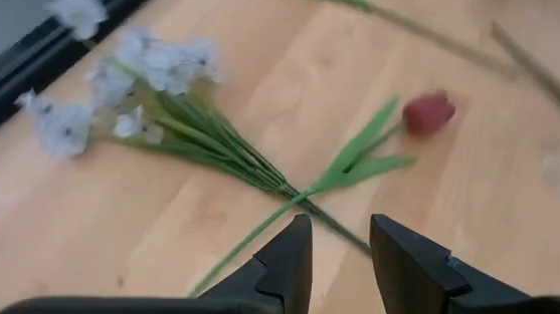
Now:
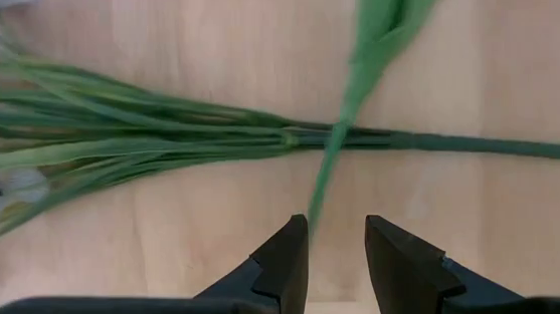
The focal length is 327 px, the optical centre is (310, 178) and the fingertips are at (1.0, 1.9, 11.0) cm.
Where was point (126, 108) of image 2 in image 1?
[224, 131]
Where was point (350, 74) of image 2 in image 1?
[320, 177]
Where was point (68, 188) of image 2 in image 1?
[169, 147]
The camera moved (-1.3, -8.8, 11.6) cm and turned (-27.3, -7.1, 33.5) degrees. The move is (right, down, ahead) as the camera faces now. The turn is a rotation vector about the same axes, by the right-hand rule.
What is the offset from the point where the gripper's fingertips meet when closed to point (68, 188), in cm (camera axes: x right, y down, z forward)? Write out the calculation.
Match in image 1: (169, 147)
Lens distortion: small
Corrected for the turn = (169, 147) rotated by (27.3, 7.1, -33.5) degrees = (162, 69)
Disparity in y = 69 - 188 = -119 px
Pixels from centre = 69 - 178 = -109 px
Depth = (focal length · move down - pixels from centre · move ahead) / disparity = (327 · (-8.8) - (-109) · 11.6) / (-119) = (-2877.6 - (-1264.4)) / (-119) = -1613.2 / (-119) = 13.6 cm
Right of the camera = (x - centre x) · depth / focal length = (68 - 310) · 13.6 / 327 = -10.1 cm
Down from the camera = (y - centre y) · depth / focal length = (188 - 178) · 13.6 / 327 = 0.4 cm
Offset = (right, down, depth) - fingertips = (-10.1, 0.4, 13.6) - (1.0, 1.9, 11.0) = (-11.1, -1.5, 2.6) cm
If I closed now, would that point be between the fingertips? no
